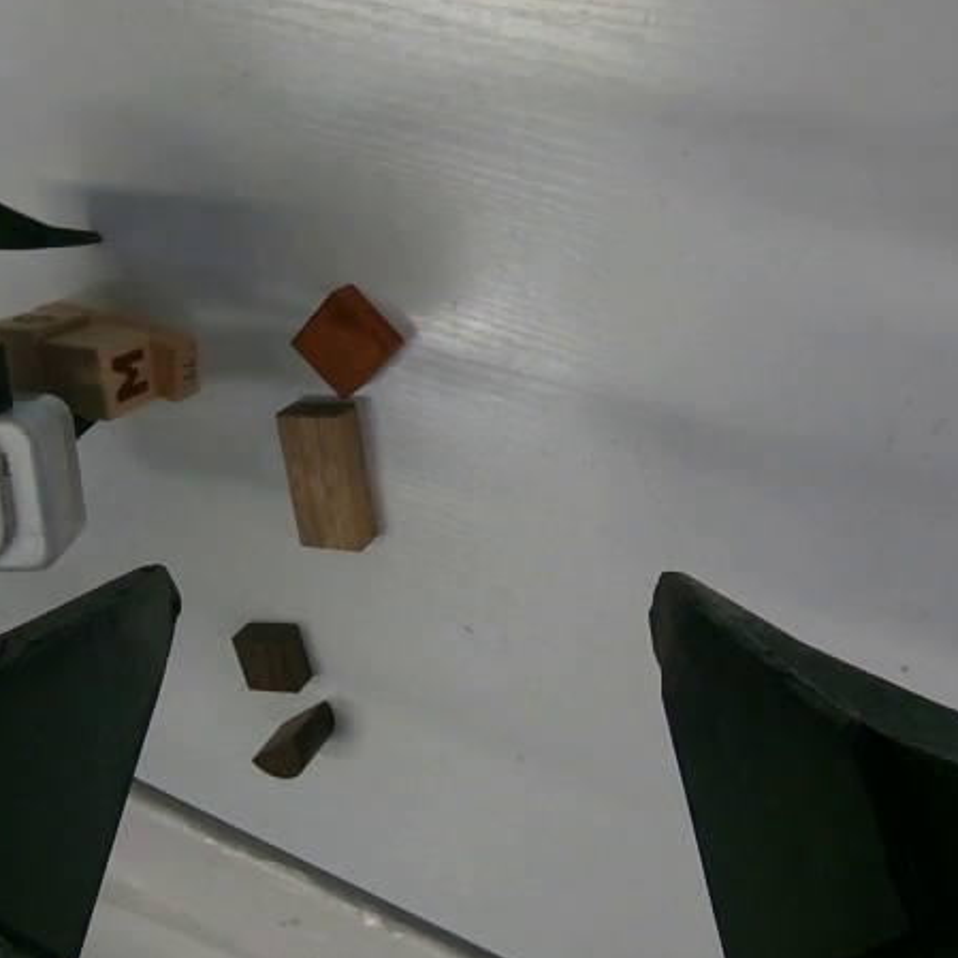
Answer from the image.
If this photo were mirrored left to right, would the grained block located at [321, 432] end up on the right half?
yes
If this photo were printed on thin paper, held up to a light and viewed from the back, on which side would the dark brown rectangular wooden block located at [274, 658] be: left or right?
right
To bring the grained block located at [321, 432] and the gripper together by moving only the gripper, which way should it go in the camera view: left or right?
left
